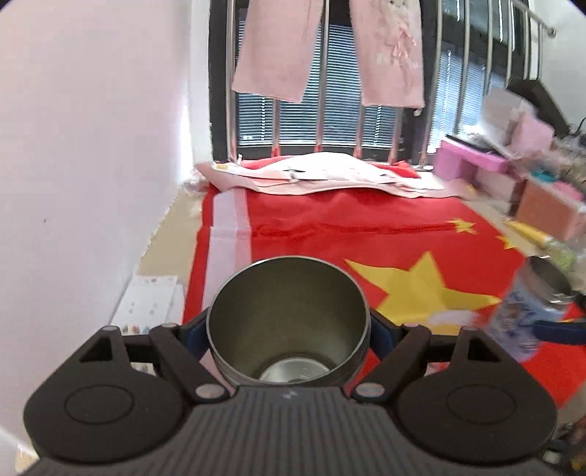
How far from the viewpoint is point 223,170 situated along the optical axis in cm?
60.3

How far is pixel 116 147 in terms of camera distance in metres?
0.312

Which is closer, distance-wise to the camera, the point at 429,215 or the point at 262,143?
the point at 429,215

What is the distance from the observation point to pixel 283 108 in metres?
0.751

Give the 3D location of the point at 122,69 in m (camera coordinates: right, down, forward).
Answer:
(-0.243, -0.259, 0.281)

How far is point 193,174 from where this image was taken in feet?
2.368

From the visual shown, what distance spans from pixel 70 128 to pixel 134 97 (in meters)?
0.195

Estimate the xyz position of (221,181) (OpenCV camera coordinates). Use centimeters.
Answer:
(-15.3, -14.9, 59.5)

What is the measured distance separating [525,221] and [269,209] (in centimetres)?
67.7

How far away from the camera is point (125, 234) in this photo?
354mm

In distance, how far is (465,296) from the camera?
0.346 metres

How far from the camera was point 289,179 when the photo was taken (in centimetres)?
63.3

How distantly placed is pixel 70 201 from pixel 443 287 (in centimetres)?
49.1

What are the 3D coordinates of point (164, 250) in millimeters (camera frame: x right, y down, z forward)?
(-211, 5, 433)

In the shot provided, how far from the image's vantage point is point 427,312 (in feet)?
1.059

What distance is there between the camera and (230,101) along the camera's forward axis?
68.5 centimetres

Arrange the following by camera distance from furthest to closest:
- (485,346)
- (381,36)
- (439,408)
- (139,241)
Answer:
1. (381,36)
2. (139,241)
3. (485,346)
4. (439,408)

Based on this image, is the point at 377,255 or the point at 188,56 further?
the point at 188,56

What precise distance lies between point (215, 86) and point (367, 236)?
0.632 m

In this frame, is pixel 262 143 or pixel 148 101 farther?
pixel 262 143

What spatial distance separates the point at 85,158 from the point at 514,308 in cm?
50.9

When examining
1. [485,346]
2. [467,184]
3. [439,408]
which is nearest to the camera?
[439,408]

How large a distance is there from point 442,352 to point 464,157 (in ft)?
2.859
